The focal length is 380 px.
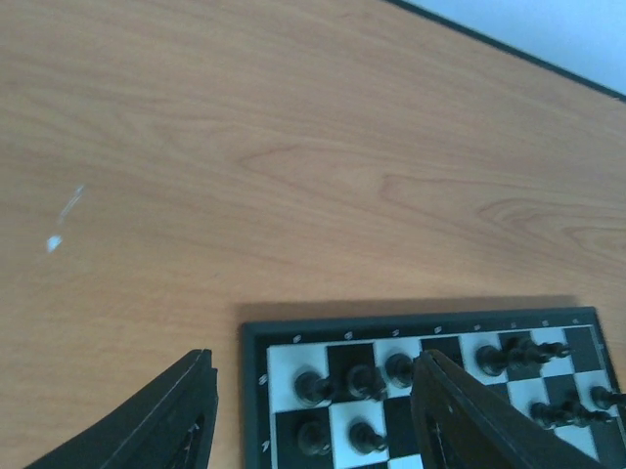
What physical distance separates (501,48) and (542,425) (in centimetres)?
39.4

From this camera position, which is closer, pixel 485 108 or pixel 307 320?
pixel 307 320

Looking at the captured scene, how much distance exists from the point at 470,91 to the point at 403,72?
0.242 feet

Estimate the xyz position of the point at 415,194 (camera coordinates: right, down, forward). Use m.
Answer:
(0.081, -0.031, 0.296)

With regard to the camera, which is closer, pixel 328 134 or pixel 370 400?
pixel 370 400

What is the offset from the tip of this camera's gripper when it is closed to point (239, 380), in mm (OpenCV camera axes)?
(-40, 45, 116)

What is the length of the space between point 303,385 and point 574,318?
0.222 meters

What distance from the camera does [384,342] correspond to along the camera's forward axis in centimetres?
22.9

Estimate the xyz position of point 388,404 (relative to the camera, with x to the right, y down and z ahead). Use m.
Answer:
(0.045, 0.096, 0.217)

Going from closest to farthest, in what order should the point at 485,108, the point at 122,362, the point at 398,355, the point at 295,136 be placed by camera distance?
the point at 122,362
the point at 398,355
the point at 295,136
the point at 485,108

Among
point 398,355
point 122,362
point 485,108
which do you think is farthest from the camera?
point 485,108

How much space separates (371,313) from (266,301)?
7.0cm

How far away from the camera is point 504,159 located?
34.4 cm

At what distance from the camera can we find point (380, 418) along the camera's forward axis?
0.699ft

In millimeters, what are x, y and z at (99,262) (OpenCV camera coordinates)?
(-114, 15, 207)

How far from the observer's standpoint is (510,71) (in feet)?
1.282

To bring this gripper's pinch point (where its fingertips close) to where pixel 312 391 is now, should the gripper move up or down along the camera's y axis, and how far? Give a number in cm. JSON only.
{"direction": "down", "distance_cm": 4.8}

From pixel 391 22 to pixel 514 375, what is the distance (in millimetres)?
314

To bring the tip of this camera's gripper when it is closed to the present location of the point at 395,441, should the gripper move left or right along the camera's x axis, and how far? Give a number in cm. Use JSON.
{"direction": "right", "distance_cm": 4.7}

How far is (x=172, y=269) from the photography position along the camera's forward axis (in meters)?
0.218

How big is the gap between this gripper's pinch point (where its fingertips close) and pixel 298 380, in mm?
118

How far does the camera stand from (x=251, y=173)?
25.5 centimetres

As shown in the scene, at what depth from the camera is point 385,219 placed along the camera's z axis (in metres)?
0.279

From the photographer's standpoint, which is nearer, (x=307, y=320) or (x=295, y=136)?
(x=307, y=320)

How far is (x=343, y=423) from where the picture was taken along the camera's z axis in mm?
206

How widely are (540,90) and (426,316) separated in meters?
0.305

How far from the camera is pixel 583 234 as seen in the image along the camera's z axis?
13.67 inches
